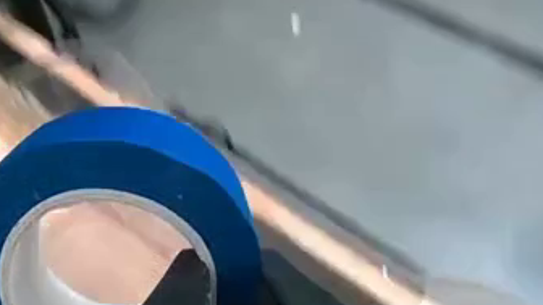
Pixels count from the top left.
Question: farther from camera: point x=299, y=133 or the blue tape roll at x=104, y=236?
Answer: Point x=299, y=133.

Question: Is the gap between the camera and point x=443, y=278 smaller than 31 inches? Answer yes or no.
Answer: No.

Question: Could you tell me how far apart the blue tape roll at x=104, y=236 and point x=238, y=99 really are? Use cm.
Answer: 105.5 centimeters.

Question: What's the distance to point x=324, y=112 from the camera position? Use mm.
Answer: 1347 millimeters.

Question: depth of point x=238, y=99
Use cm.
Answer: 134.8 centimeters.

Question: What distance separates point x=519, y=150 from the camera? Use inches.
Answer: 52.4 inches.

